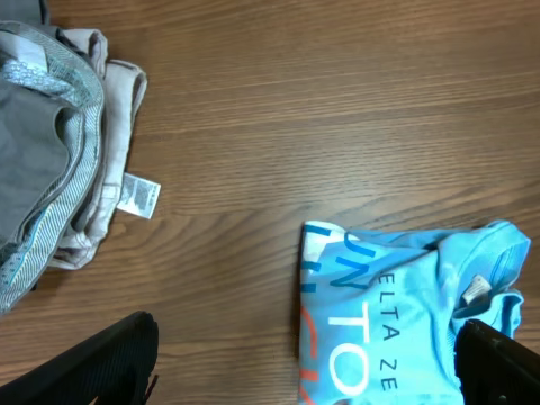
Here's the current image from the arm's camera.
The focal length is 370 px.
**Suppose a camera move to centre the small white tag at <140, 190> is too large. Which side of centre will the small white tag at <140, 190> end up on, right or left?**
right

**If you counted objects on each side of the photo's vertical midline, which side's count, left or right, would leave out the fabric at <389, 307>?**
left

